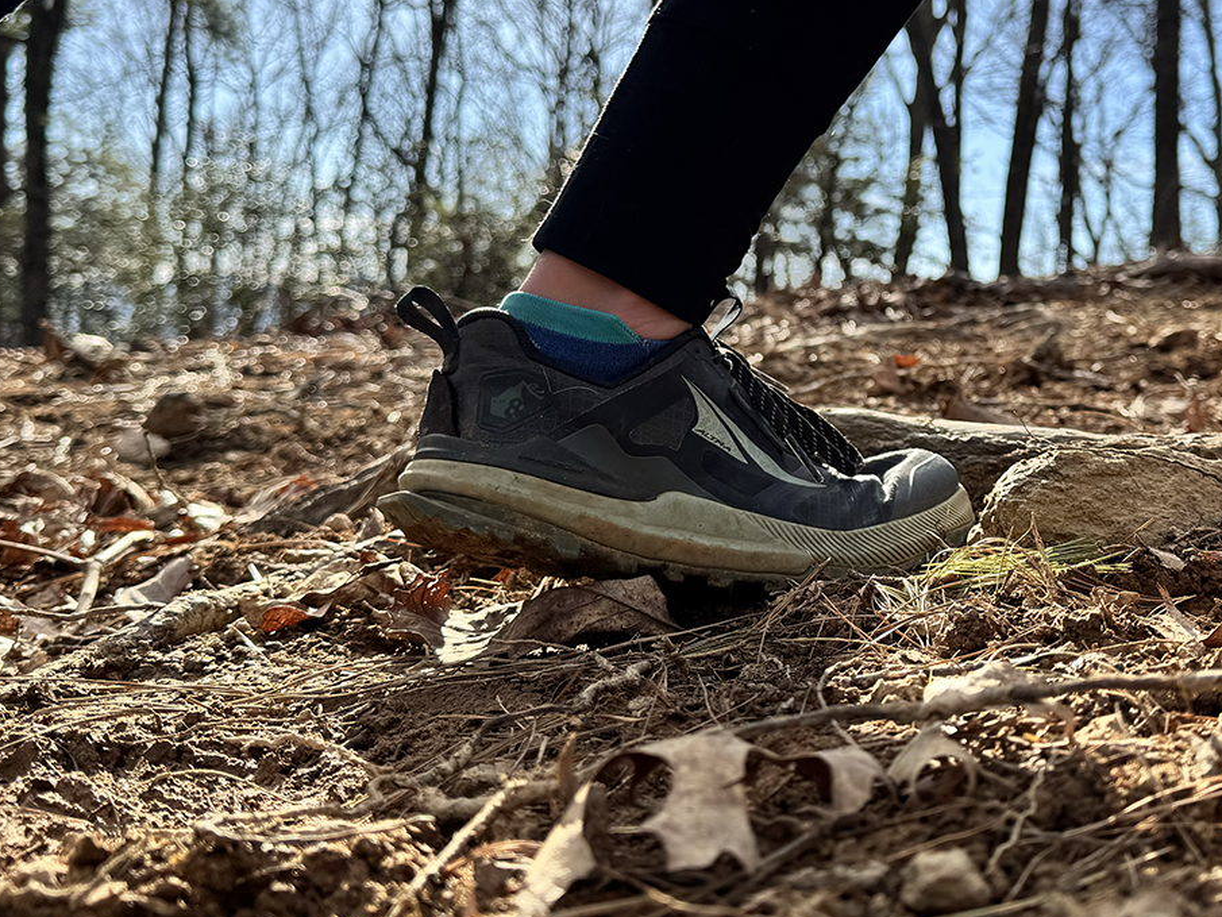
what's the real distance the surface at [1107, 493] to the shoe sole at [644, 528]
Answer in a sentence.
They're about 244 mm apart.

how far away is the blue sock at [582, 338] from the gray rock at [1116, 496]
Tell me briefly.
Somewhere around 286 mm.

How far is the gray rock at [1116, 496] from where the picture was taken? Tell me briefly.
Roughly 832 mm from the viewpoint.

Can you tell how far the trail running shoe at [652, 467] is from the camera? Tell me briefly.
About 764 mm from the camera.

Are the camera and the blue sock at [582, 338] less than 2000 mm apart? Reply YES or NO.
YES

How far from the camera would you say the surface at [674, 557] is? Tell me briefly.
About 773 mm from the camera.

